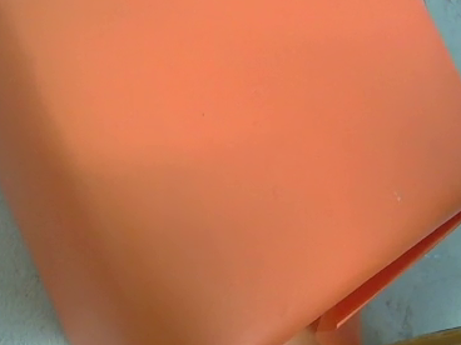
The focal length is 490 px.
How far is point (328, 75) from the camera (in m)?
0.138
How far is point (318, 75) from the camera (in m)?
0.136
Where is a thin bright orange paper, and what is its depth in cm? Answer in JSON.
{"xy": [228, 121], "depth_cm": 11.9}
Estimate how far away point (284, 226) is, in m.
0.121
